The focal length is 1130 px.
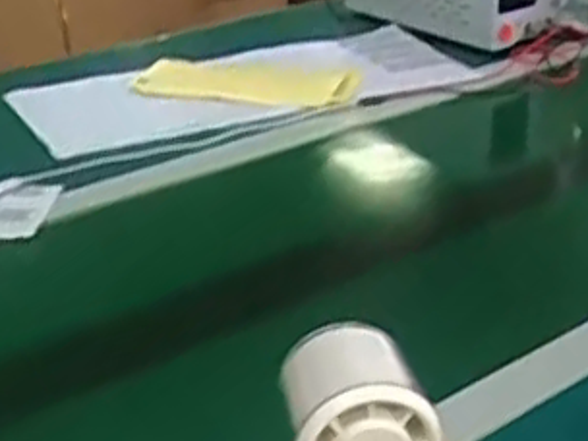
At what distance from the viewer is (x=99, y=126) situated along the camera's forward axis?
1.099 metres

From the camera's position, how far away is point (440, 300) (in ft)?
5.114

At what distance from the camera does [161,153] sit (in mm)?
1058

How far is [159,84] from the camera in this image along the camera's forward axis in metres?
1.199

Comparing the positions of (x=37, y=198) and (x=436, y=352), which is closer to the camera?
(x=37, y=198)

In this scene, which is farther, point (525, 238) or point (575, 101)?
point (525, 238)

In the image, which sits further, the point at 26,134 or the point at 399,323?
the point at 399,323

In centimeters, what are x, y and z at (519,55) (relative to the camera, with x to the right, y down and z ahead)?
(26.4, -19.3, 132.2)

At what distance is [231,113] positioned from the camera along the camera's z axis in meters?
1.135

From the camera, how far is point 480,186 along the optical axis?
4.856 ft

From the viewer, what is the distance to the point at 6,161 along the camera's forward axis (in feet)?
3.422

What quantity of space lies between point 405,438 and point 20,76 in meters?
0.938

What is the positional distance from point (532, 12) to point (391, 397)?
97.9 centimetres

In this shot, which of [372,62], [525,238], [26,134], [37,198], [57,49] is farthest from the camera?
[57,49]

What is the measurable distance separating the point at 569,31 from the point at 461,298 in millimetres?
410

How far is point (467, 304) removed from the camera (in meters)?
1.574

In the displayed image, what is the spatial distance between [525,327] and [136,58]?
2.140 ft

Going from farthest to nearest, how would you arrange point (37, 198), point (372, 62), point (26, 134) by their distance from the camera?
point (372, 62), point (26, 134), point (37, 198)

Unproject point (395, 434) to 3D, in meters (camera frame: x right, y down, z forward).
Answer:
(0.039, 0.082, 0.425)

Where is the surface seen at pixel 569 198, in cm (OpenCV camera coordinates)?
(35.9, -3.0, 145.6)

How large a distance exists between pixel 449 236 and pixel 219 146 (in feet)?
1.743

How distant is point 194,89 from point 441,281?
522 millimetres

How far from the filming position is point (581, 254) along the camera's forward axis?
4.907ft
